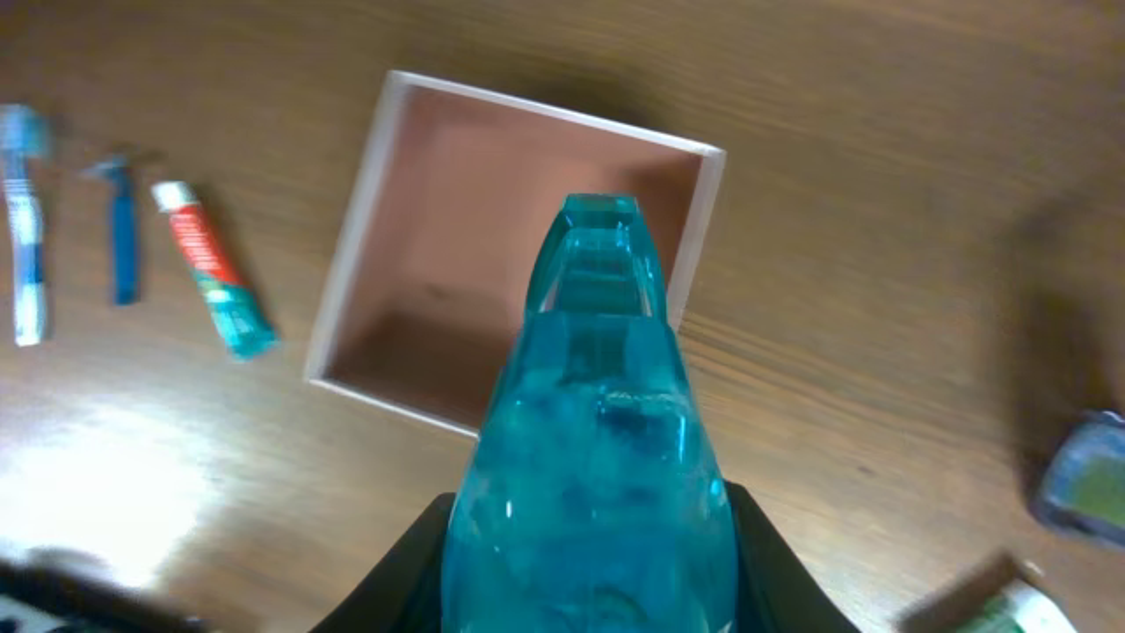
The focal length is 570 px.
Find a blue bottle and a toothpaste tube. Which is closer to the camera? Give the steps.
Blue bottle: at (591, 551), depth ≈ 8.0 cm
Toothpaste tube: at (243, 327), depth ≈ 42.6 cm
Compare the depths: 8.0 < 42.6
Closer: blue bottle
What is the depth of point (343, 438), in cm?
42.7
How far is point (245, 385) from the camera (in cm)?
43.7
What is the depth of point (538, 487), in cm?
8.4
